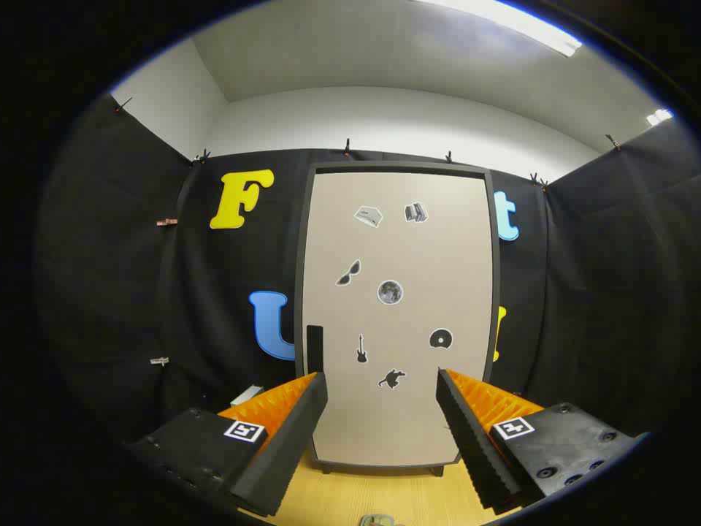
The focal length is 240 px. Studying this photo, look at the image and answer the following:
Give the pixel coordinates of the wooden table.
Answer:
[376,497]

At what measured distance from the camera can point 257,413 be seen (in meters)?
0.09

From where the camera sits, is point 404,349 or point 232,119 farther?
point 232,119

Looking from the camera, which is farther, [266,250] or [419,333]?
[266,250]

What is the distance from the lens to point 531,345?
2.723 feet

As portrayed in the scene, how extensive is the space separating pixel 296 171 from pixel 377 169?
669 millimetres

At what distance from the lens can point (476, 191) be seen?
40.6 cm

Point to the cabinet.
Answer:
(396,314)

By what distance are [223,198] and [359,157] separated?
661mm

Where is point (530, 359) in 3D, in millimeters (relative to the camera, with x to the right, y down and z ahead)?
(848, 534, 817)

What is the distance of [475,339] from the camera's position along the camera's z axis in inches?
14.42

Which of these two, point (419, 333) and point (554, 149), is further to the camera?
point (554, 149)

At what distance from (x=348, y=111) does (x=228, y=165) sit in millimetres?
760

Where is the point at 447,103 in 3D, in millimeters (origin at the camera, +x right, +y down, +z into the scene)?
(589, -1238, 1149)

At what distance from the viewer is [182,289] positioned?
910 millimetres

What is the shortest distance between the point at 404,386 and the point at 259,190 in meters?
1.00

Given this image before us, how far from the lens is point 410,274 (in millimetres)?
405

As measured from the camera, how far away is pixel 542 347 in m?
0.80

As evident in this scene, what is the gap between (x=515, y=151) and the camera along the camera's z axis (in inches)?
42.11

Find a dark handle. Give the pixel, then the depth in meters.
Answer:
[315, 349], 0.407 meters
